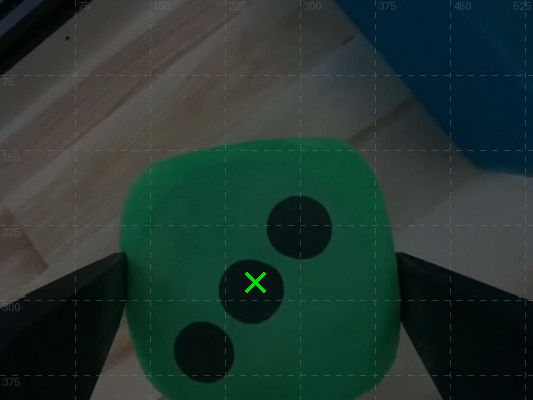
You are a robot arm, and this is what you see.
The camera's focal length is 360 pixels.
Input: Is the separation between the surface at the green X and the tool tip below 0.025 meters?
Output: Yes.
